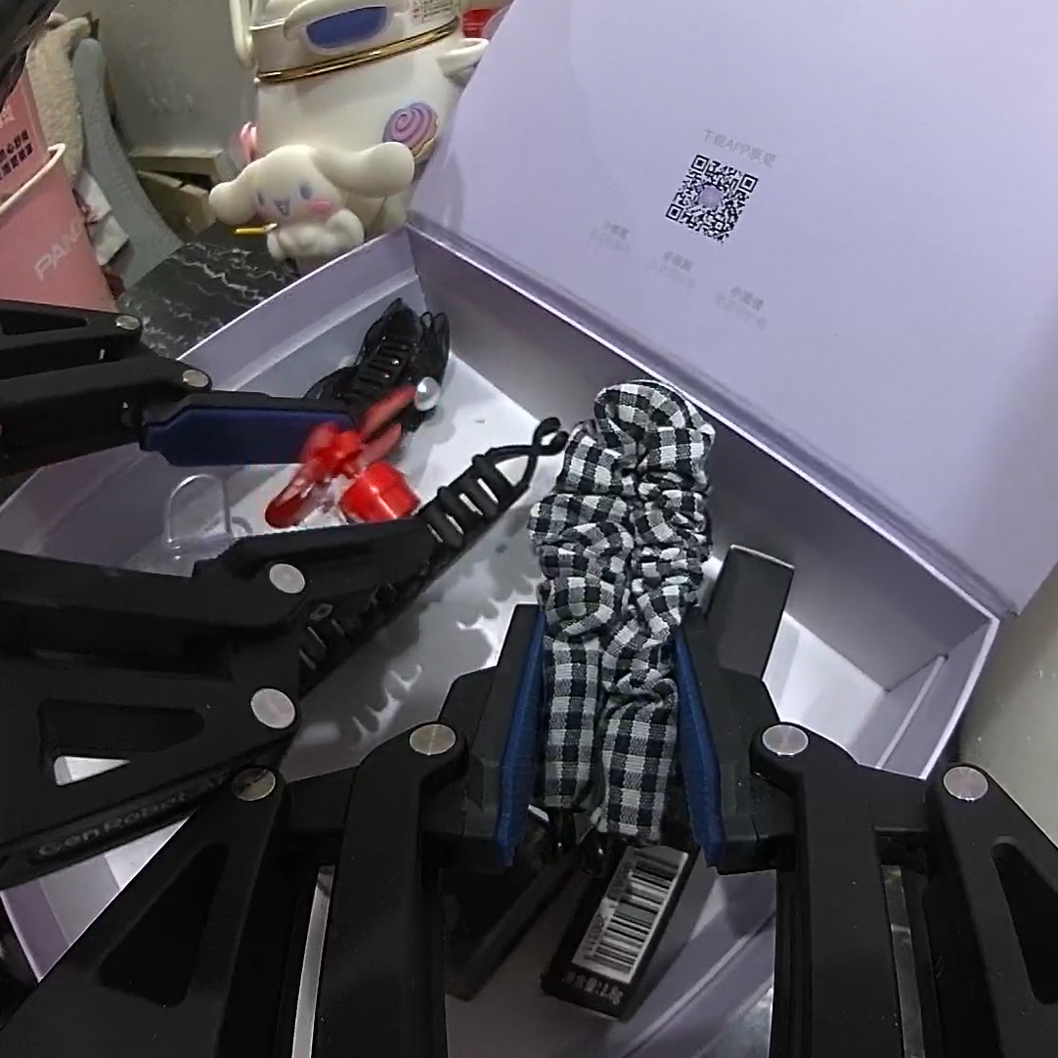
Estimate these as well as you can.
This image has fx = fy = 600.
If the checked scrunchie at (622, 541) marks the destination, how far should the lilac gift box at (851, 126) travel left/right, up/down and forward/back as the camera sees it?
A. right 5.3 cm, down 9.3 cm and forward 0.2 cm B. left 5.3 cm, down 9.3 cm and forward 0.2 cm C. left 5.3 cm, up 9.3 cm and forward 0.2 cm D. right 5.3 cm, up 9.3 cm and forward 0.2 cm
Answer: B
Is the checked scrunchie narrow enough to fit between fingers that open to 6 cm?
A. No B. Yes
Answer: B
